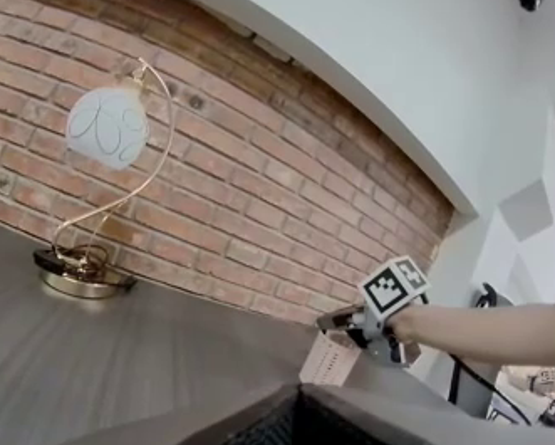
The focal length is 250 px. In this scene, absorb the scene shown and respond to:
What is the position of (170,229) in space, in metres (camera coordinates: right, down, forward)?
(-0.259, 0.012, 0.589)

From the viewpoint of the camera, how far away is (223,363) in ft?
1.196

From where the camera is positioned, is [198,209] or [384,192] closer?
[198,209]

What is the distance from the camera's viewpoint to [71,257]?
1.238 ft

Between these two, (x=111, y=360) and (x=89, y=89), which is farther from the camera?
(x=89, y=89)

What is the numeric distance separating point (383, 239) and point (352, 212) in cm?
17.1

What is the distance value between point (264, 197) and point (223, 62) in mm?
363

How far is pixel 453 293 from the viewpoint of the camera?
2.742 ft

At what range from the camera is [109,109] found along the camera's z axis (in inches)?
12.57

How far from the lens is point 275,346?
514mm

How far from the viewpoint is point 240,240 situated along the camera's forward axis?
0.659 meters

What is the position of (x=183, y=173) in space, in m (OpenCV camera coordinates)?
(-0.224, -0.120, 0.593)

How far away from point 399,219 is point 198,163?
0.701 m

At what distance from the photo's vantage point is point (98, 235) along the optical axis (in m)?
0.524

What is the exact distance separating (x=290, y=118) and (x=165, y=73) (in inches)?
13.29

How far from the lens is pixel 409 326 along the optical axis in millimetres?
300

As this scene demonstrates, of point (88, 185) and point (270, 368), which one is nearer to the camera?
point (270, 368)
